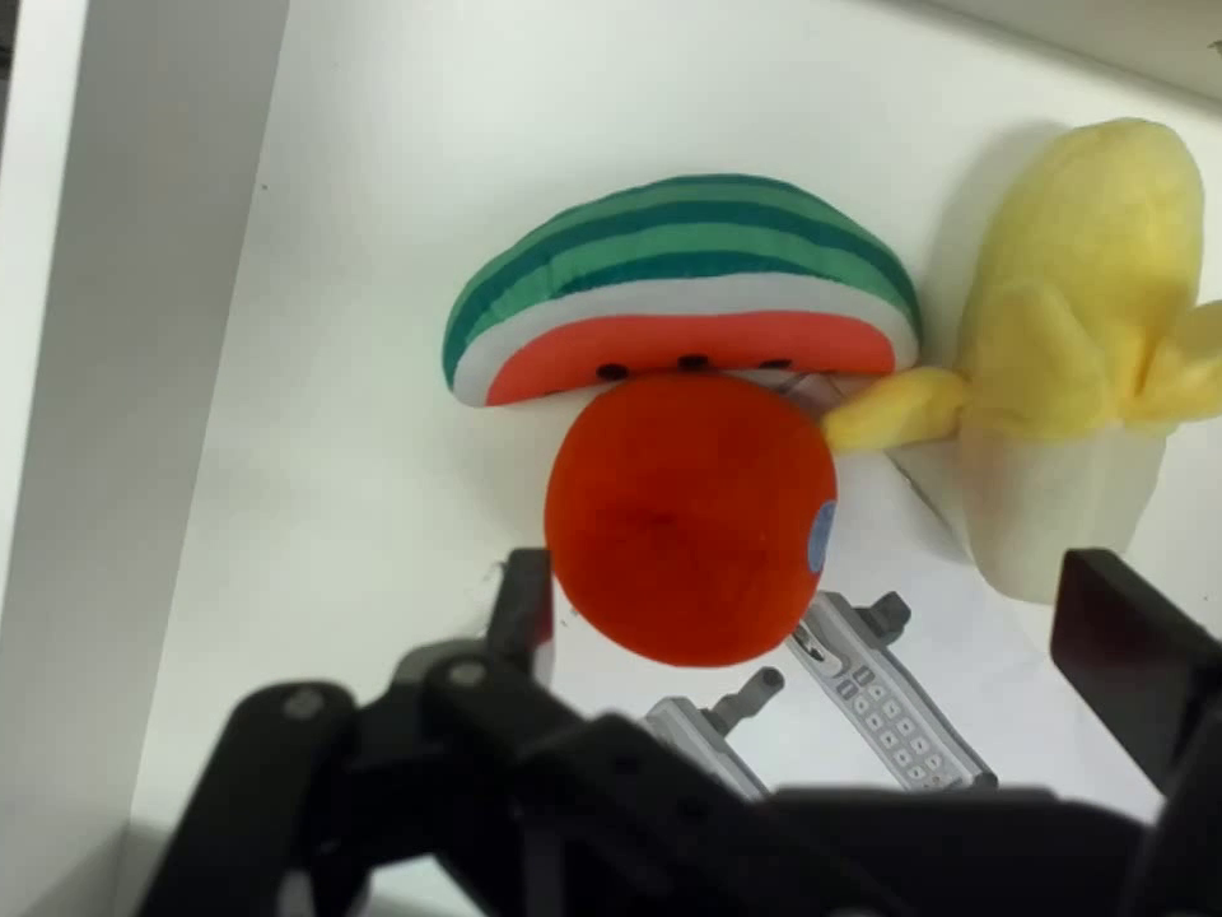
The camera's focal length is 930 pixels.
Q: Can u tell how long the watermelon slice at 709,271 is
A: My estimate is 119 millimetres.
